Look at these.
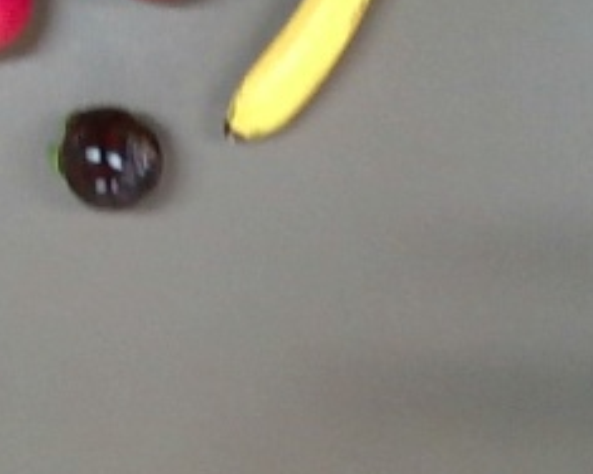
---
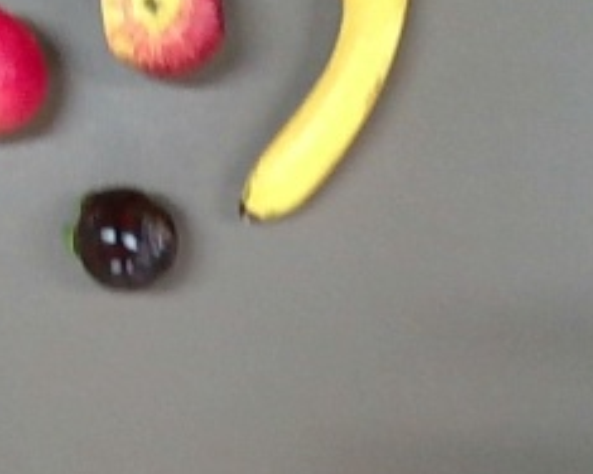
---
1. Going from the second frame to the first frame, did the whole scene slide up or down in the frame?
up
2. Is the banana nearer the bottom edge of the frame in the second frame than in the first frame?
yes
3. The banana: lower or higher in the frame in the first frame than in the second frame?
higher
